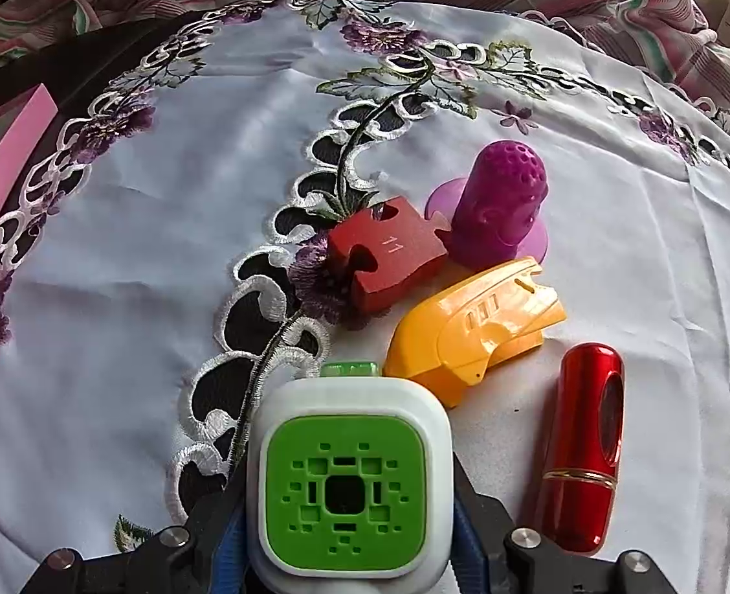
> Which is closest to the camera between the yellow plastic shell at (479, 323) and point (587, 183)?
The yellow plastic shell at (479, 323)
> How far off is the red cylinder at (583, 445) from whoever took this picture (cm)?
10.3 cm
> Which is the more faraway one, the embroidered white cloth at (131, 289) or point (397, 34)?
Point (397, 34)
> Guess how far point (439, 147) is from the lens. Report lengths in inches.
7.6 in
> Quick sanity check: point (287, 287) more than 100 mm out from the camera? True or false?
True
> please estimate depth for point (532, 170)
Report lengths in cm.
13.5 cm
